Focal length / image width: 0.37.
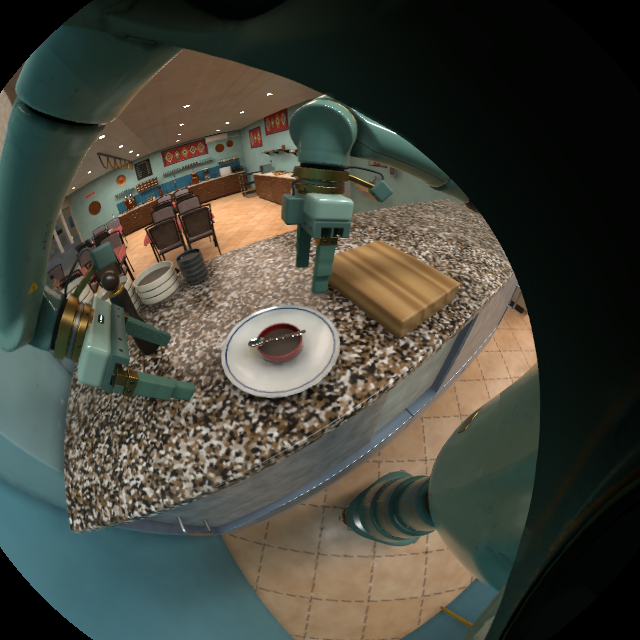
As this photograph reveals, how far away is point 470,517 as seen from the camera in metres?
0.126

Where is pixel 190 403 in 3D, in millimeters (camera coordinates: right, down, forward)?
(-223, 144, 349)

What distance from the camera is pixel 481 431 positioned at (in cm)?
23.5

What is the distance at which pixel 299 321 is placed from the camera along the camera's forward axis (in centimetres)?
47.6

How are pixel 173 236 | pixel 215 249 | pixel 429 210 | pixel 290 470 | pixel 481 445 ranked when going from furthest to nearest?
pixel 215 249, pixel 173 236, pixel 429 210, pixel 290 470, pixel 481 445

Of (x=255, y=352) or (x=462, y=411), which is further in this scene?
(x=462, y=411)

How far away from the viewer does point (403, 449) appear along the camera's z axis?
142.5cm

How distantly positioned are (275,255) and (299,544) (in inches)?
63.10

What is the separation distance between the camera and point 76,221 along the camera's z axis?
16.992 feet

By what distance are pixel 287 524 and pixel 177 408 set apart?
4.456 ft

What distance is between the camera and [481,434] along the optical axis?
22.9 centimetres

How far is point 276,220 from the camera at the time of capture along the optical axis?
501.8cm

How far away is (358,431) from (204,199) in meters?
10.020

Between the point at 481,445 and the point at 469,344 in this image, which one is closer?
the point at 481,445

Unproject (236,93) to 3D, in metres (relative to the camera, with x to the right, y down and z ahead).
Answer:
(-1.355, -3.675, 2.403)

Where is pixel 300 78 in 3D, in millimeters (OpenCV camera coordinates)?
(-2, -20, 12)

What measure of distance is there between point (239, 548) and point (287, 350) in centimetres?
156.2

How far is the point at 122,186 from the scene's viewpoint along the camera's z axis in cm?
583.9

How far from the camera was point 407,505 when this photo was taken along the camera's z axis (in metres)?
0.512

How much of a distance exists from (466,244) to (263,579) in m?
2.076

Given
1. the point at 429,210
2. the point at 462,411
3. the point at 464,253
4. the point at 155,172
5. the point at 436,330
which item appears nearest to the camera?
the point at 436,330

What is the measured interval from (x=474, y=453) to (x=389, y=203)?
4156 millimetres

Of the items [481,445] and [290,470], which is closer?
[481,445]
